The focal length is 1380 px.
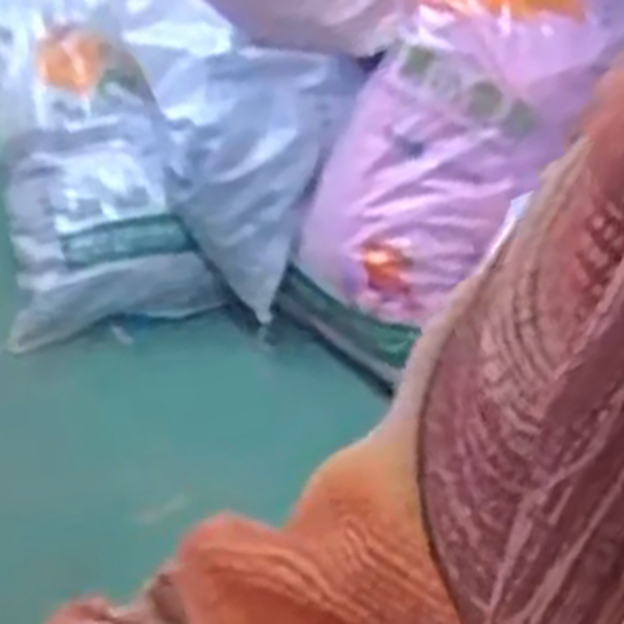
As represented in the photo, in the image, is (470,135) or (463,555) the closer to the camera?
(463,555)

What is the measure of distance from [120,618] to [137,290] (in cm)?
137.2

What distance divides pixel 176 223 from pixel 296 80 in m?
0.229

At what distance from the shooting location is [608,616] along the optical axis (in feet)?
0.803

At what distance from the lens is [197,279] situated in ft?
5.632

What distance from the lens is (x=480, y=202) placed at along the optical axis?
5.169 ft

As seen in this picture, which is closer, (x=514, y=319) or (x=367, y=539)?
(x=514, y=319)

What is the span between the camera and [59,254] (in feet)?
5.553

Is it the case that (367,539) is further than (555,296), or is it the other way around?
(367,539)

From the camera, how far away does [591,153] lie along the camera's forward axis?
0.244 m

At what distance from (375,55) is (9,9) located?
0.607 meters

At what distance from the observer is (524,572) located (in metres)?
0.244

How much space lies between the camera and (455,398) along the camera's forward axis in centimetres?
29.1

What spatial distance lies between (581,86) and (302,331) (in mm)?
452

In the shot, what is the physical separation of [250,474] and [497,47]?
1.863 feet

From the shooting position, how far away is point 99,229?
66.01 inches

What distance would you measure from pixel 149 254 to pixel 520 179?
46.0 cm

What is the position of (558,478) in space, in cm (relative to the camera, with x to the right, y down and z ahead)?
(4.2, 2.8, 23.5)

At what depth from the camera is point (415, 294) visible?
1.595 m

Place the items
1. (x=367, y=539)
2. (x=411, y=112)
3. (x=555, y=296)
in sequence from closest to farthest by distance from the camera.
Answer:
(x=555, y=296)
(x=367, y=539)
(x=411, y=112)

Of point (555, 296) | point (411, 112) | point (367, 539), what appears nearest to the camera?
point (555, 296)

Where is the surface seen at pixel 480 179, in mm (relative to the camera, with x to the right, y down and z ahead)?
(192, -152, 1571)

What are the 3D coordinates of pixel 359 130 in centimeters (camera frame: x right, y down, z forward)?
(5.3, -20.4, 155.8)
